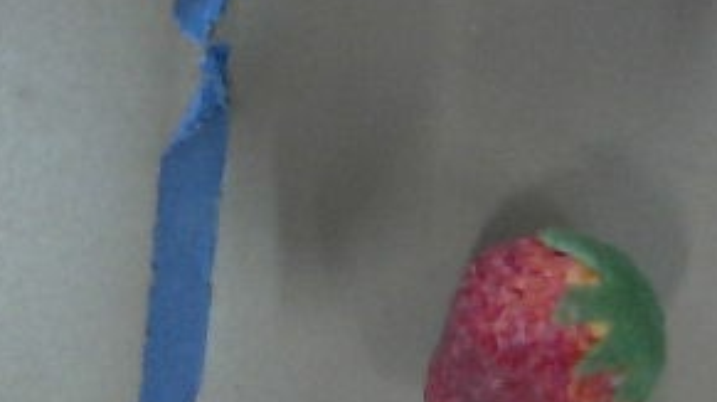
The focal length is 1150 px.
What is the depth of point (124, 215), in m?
0.18
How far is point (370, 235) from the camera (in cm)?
18.0
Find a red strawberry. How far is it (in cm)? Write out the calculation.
Position in the image: (550, 356)
Edge pixels: (451, 306), (655, 380)
Size in the image = √((655 − 451)² + (380 − 306)²) = 217 px
True size ≈ 3.0 cm
Distance = focal length × true size ÷ size in the image = 1150 × 3.0 ÷ 217 = 15.9 cm
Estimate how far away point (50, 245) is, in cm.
17.7
